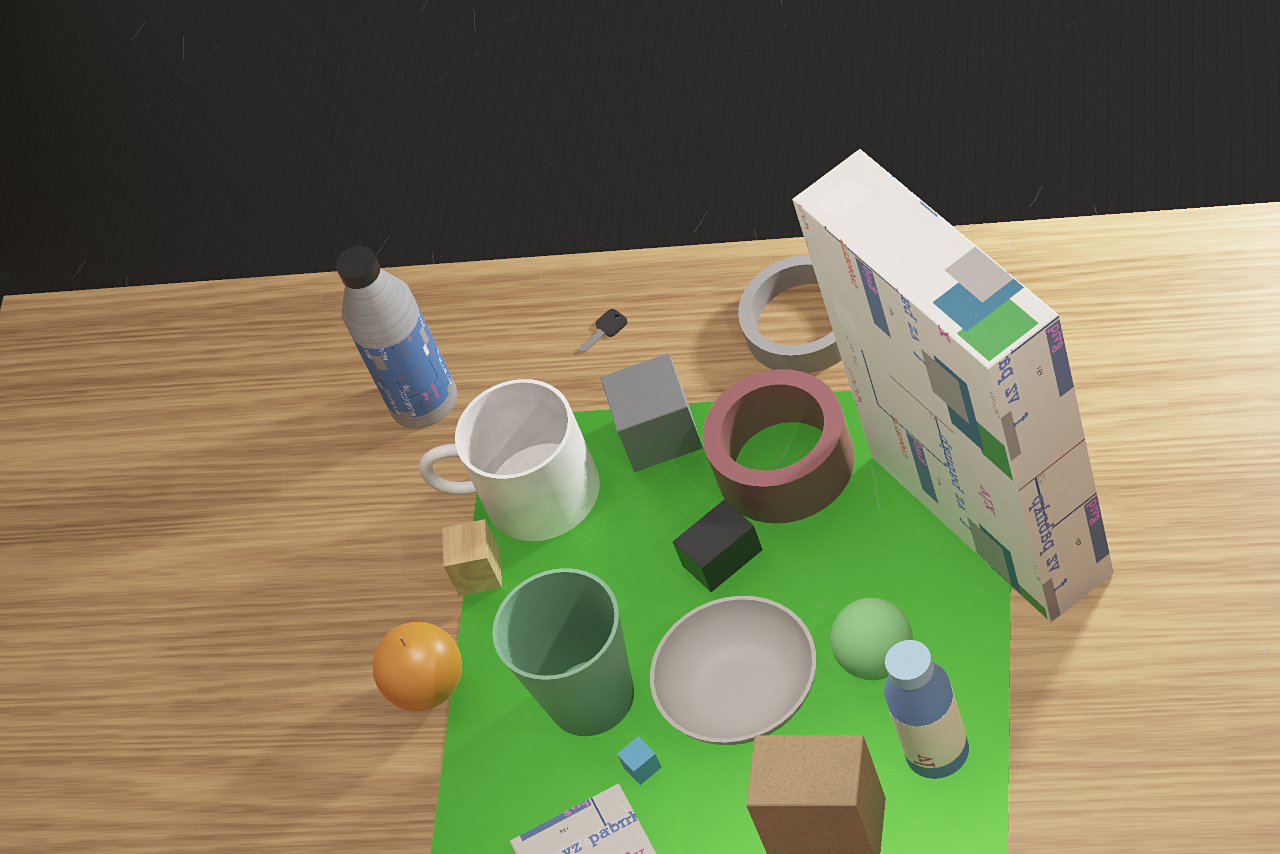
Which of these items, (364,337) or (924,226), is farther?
(364,337)

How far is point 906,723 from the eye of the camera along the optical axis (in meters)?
2.082

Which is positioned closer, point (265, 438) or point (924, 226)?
point (924, 226)

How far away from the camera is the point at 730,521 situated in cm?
225.8

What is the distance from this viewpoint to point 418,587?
233.2 cm

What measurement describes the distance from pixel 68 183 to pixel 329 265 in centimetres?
41.1

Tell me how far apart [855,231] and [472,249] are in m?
1.778

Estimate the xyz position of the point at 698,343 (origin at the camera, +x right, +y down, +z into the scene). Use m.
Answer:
(0.044, -0.063, 2.403)

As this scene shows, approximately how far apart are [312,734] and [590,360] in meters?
0.365

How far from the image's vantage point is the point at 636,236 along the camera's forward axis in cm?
373.2

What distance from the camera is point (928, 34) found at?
3.809m

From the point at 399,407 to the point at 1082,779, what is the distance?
0.612 metres

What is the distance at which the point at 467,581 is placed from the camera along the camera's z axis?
2.303 metres

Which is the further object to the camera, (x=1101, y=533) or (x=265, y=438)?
(x=265, y=438)

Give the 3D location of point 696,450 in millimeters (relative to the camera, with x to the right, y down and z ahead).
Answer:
(42, 17, 2342)

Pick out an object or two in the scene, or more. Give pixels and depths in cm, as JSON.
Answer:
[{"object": "block", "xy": [471, 557], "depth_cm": 228.4}, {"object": "bottle", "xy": [394, 341], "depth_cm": 233.5}]

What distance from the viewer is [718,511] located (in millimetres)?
2266

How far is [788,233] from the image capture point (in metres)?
3.680
